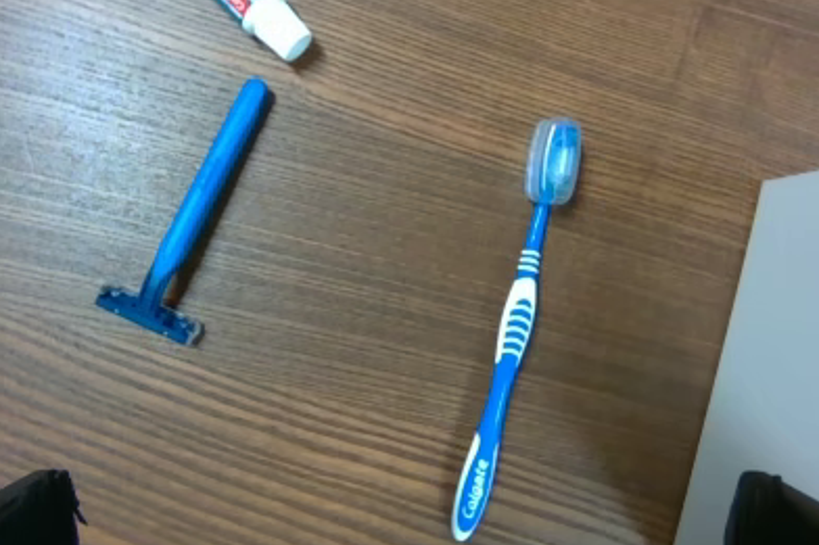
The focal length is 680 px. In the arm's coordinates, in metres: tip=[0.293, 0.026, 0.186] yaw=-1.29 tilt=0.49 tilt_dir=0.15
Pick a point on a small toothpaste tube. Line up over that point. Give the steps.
Small toothpaste tube: at (283, 30)
Spot straight below the gripper: (370, 354)
Gap right in the picture ≈ -0.037 m
Gap up in the picture ≈ 0.134 m
Picture right, in the arm's axes = (cos(yaw), sin(yaw)) = (cos(-1.29), sin(-1.29)) = (0.277, -0.961)
Picture up, in the arm's axes = (-sin(yaw), cos(yaw)) = (0.961, 0.277)
Move = gap right · picture right + gap up · picture up = -0.037 · (0.277, -0.961) + 0.134 · (0.961, 0.277) = (0.119, 0.073) m
Goal = tip + move = (0.293, 0.026) + (0.119, 0.073) = (0.412, 0.099) m
Distance to move = √(0.119² + 0.073²) = 0.140 m
Lined up already (within 0.02 m)? 0.140 ≥ 0.02, so no
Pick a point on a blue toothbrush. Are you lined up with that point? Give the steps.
Blue toothbrush: at (556, 145)
Spot straight below the gripper: (370, 354)
Gap right in the picture ≈ 0.075 m
Gap up in the picture ≈ 0.089 m
Picture right, in the arm's axes = (cos(yaw), sin(yaw)) = (cos(-1.29), sin(-1.29)) = (0.277, -0.961)
Picture up, in the arm's axes = (-sin(yaw), cos(yaw)) = (0.961, 0.277)
Move = gap right · picture right + gap up · picture up = 0.075 · (0.277, -0.961) + 0.089 · (0.961, 0.277) = (0.106, -0.047) m
Goal = tip + move = (0.293, 0.026) + (0.106, -0.047) = (0.399, -0.021) m
Distance to move = √(0.106² + (-0.047)²) = 0.116 m
Lined up (within 0.02 m)? 0.116 ≥ 0.02, so no
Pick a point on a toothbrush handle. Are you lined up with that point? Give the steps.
Toothbrush handle: at (519, 314)
Spot straight below the gripper: (370, 354)
Gap right in the picture ≈ 0.062 m
Gap up in the picture ≈ 0.019 m
Picture right, in the arm's axes = (cos(yaw), sin(yaw)) = (cos(-1.29), sin(-1.29)) = (0.277, -0.961)
Picture up, in the arm's axes = (-sin(yaw), cos(yaw)) = (0.961, 0.277)
Move = gap right · picture right + gap up · picture up = 0.062 · (0.277, -0.961) + 0.019 · (0.961, 0.277) = (0.035, -0.054) m
Goal = tip + move = (0.293, 0.026) + (0.035, -0.054) = (0.328, -0.028) m
Distance to move = √(0.035² + (-0.054)²) = 0.064 m
Lined up (within 0.02 m)? 0.064 ≥ 0.02, so no
